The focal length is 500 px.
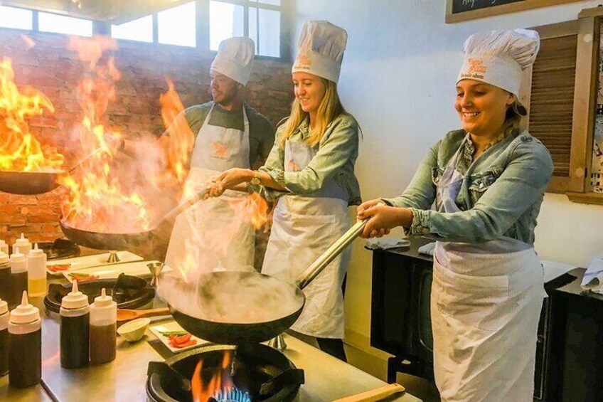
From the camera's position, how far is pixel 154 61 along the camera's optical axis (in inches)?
149

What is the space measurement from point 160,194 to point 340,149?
1946mm

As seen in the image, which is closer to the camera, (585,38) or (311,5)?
(585,38)

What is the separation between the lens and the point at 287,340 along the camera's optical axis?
60.7 inches

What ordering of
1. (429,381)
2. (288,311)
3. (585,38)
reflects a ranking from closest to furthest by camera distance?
(288,311) < (585,38) < (429,381)

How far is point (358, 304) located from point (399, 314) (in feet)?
3.14

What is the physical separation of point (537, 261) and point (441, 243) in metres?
0.35

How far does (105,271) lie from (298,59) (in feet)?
4.65

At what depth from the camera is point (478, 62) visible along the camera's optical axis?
1806 mm

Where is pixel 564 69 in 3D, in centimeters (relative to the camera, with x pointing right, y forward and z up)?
(137, 262, 68)

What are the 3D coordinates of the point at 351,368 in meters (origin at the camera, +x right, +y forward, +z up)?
(0.13, 1.34, -0.45)

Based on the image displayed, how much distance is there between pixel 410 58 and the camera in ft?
11.6

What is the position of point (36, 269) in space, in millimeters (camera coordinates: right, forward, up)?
(-989, 1880, -255)

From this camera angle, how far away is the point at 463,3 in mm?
3135

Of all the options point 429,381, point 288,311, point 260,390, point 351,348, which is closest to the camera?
point 260,390

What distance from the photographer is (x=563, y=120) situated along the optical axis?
8.65 feet

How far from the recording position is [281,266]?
279 cm

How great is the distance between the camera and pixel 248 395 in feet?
3.97

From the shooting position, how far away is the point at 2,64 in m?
3.18

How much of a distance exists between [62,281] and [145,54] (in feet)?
7.22

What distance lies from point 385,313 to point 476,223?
164 cm

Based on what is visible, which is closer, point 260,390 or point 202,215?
point 260,390

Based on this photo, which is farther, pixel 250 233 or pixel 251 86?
pixel 251 86
